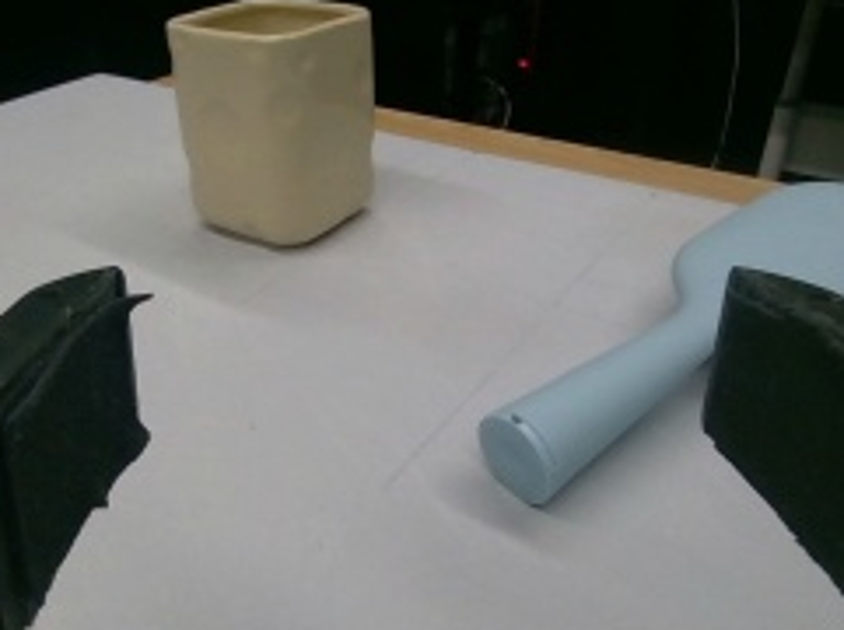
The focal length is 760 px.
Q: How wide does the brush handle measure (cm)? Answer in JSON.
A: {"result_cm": 2.5}
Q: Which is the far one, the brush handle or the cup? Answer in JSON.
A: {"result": "cup"}
